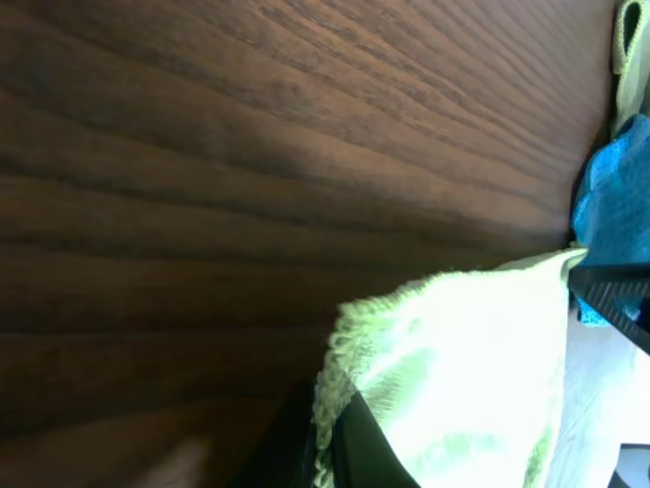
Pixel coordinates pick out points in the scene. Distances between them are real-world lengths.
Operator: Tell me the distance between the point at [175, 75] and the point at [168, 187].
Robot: Approx. 1.9 centimetres
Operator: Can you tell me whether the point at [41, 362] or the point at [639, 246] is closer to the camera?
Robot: The point at [41, 362]
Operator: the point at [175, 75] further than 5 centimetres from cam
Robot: Yes
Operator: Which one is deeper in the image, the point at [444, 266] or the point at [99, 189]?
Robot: The point at [444, 266]
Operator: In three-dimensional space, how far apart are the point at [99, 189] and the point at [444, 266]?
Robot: Approx. 12.8 centimetres
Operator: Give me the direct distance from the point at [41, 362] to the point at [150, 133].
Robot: Approx. 4.0 centimetres
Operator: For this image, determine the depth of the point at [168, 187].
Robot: Approx. 7.8 centimetres
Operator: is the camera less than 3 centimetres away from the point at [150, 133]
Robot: No
